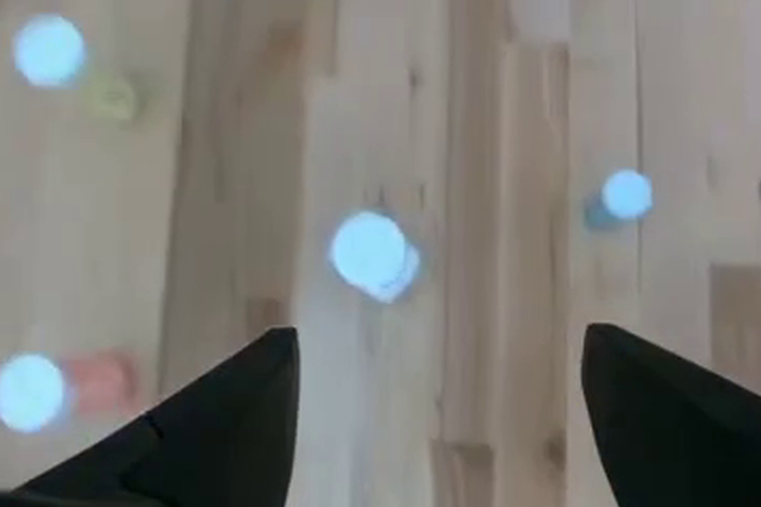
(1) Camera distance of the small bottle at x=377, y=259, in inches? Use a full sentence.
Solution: From the lens, the small bottle at x=377, y=259 is about 14.3 in away.
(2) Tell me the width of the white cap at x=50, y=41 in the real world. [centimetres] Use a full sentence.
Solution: The physical width of the white cap at x=50, y=41 comes out to 2.7 cm.
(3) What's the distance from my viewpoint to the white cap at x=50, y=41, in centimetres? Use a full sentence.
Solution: The z-distance from the camera to the white cap at x=50, y=41 is 26.1 cm.
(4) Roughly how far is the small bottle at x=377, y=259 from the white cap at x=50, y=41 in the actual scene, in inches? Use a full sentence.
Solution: The small bottle at x=377, y=259 and the white cap at x=50, y=41 sit about 7.2 in from each other.
